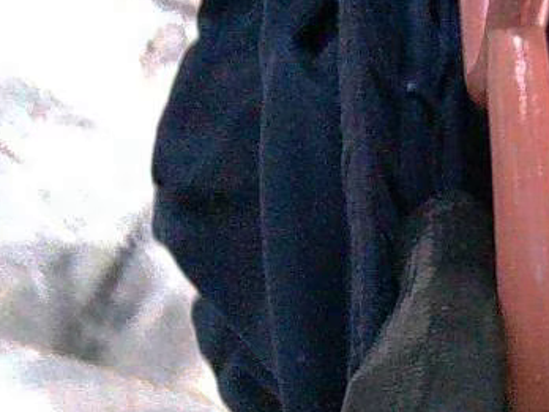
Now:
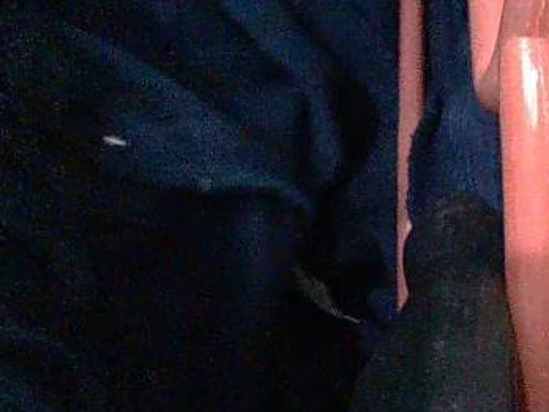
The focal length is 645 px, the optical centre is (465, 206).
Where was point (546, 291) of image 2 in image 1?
moved
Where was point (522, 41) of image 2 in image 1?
moved
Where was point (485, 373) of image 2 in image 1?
on the gripper
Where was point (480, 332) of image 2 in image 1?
on the gripper
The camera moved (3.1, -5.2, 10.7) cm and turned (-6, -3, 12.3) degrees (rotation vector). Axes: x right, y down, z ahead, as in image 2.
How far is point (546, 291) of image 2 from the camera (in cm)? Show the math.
Match in image 1: it moved, so can't triangulate
Estimated depth ≈ 7.0 cm
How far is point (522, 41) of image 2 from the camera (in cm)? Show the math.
Match in image 1: it moved, so can't triangulate
Estimated depth ≈ 8.3 cm
